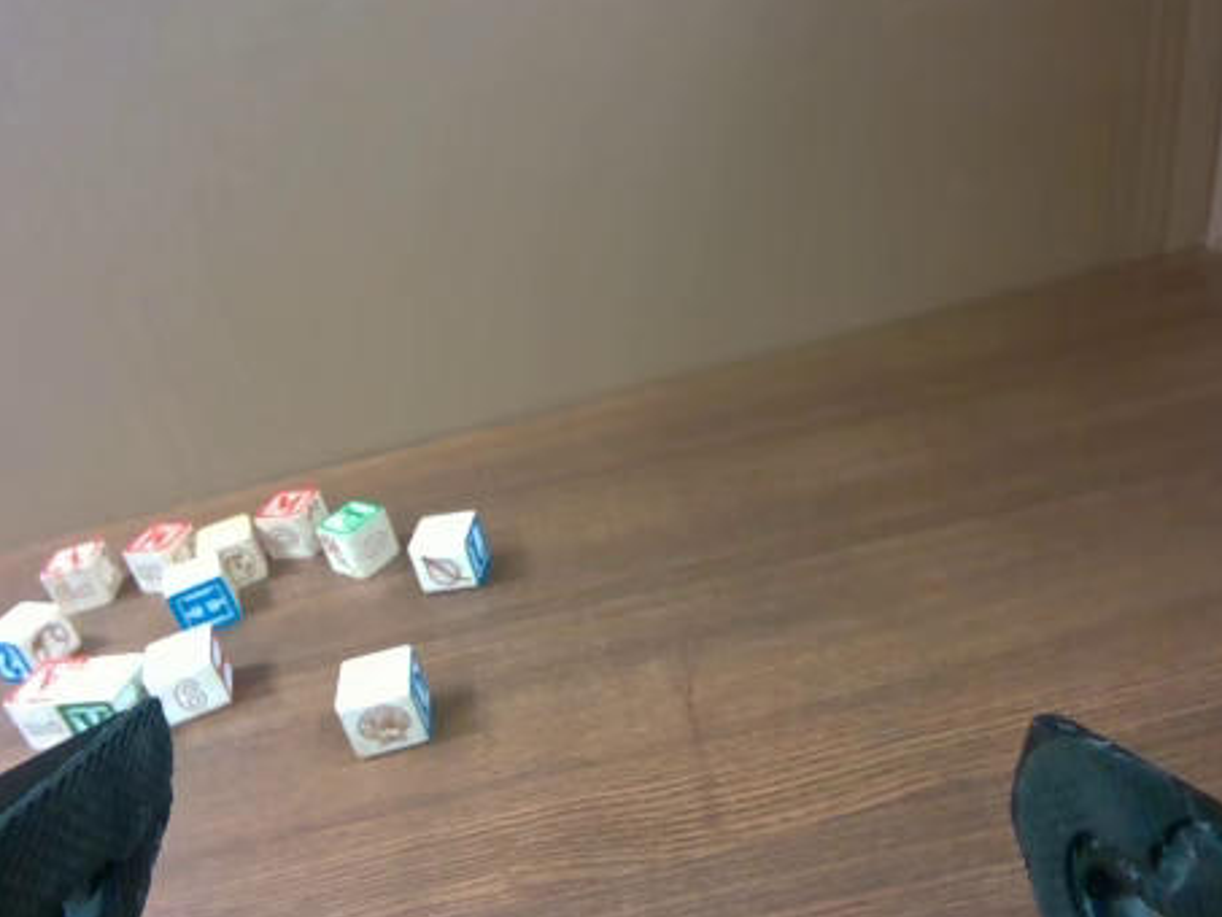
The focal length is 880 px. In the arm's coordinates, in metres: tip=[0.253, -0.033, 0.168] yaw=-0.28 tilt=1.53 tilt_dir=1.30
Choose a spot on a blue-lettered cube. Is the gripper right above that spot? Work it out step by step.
Blue-lettered cube: at (449, 543)
Going straight down, the gripper lands: below the image
Error right in the image ≈ -0.110 m
Error up in the image ≈ 0.302 m
Image right, in the arm's axes = (cos(yaw), sin(yaw)) = (cos(-0.28), sin(-0.28)) = (0.961, -0.276)
Image up, in the arm's axes = (-sin(yaw), cos(yaw)) = (0.276, 0.961)
Move = error right · image right + error up · image up = -0.110 · (0.961, -0.276) + 0.302 · (0.276, 0.961) = (-0.022, 0.321) m
New position = tip + move = (0.253, -0.033) + (-0.022, 0.321) = (0.231, 0.288) m
Distance to move = √((-0.022)² + 0.321²) = 0.322 m
Lined up (within 0.02 m)? 0.322 ≥ 0.02, so no
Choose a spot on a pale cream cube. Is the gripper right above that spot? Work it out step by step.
Pale cream cube: at (381, 705)
Going straight down, the gripper lands: below the image
Error right in the image ≈ -0.120 m
Error up in the image ≈ 0.192 m
Image right, in the arm's axes = (cos(yaw), sin(yaw)) = (cos(-0.28), sin(-0.28)) = (0.961, -0.276)
Image up, in the arm's axes = (-sin(yaw), cos(yaw)) = (0.276, 0.961)
Move = error right · image right + error up · image up = -0.120 · (0.961, -0.276) + 0.192 · (0.276, 0.961) = (-0.062, 0.218) m
New position = tip + move = (0.253, -0.033) + (-0.062, 0.218) = (0.191, 0.185) m
Distance to move = √((-0.062)² + 0.218²) = 0.227 m
Lined up (within 0.02 m)? 0.227 ≥ 0.02, so no
